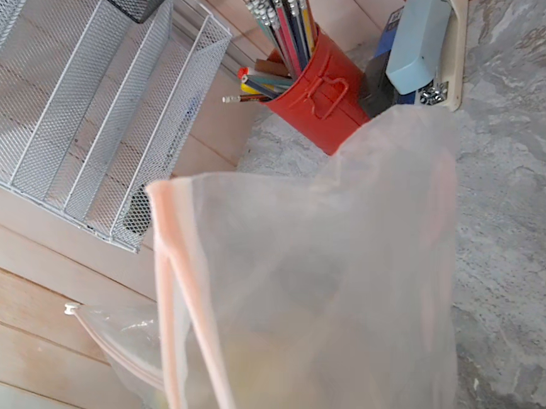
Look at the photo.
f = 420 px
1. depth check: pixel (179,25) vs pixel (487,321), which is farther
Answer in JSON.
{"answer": "pixel (179,25)"}
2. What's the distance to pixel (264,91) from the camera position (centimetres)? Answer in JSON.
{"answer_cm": 48.3}
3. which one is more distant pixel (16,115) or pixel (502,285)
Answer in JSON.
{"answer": "pixel (16,115)"}
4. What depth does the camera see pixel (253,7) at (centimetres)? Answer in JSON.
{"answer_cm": 43.7}
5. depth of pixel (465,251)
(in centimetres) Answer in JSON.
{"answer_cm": 38.0}
